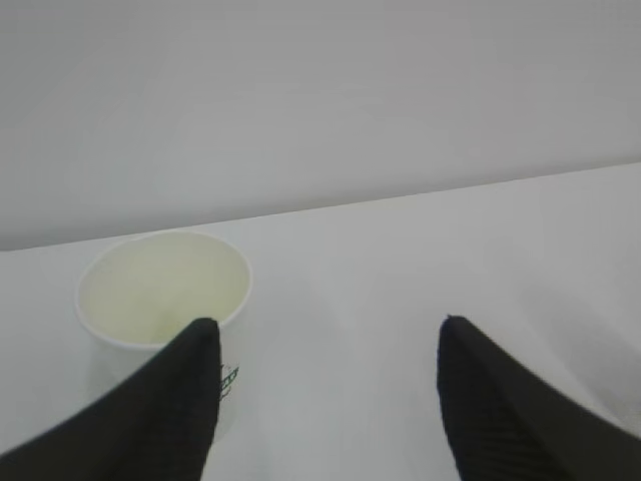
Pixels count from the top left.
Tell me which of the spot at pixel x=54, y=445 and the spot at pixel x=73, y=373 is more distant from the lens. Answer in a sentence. The spot at pixel x=73, y=373 is the more distant one.
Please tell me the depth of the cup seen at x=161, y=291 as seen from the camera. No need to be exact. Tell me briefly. Roughly 30 cm.
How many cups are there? There is one cup.
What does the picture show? A pale cup stands on a light grey surface in front of a plain grey background, with two dark gripper fingers reaching in from the bottom corners.
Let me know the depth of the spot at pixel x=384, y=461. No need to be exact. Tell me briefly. Approximately 30 cm.
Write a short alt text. A robot gripper's dark fingers near a whitish cup on a plain pale surface.
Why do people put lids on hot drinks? Lids help keep drinks warm and prevent spills.
